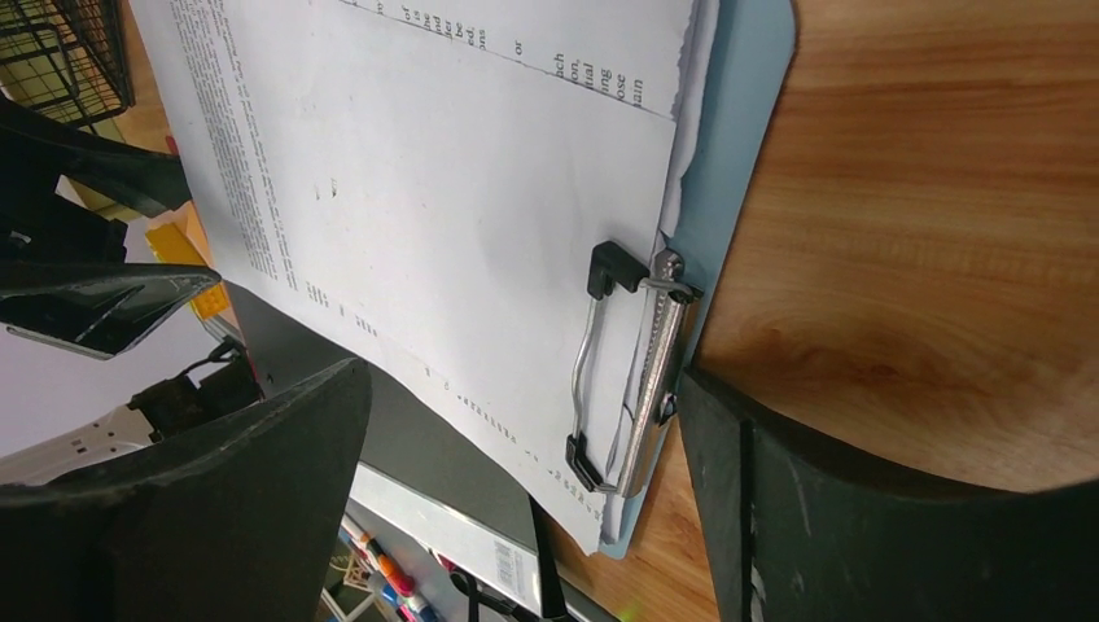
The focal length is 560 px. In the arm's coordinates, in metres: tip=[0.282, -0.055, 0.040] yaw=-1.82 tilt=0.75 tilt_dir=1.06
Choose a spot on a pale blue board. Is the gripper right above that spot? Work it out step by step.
Pale blue board: at (744, 156)
Where the gripper would land: (575, 332)
Error right in the picture ≈ 0.036 m
Error up in the picture ≈ 0.063 m
Picture right, in the arm's axes = (cos(yaw), sin(yaw)) = (cos(-1.82), sin(-1.82)) = (-0.247, -0.969)
Picture up, in the arm's axes = (-sin(yaw), cos(yaw)) = (0.969, -0.247)
Move = error right × picture right + error up × picture up = 0.036 × (-0.247, -0.969) + 0.063 × (0.969, -0.247) = (0.052, -0.050) m
New position = tip + move = (0.282, -0.055) + (0.052, -0.050) = (0.334, -0.105) m
Length of the move = √(0.052² + (-0.050)²) = 0.072 m
Lined up (within 0.02 m)? 0.072 ≥ 0.02, so no
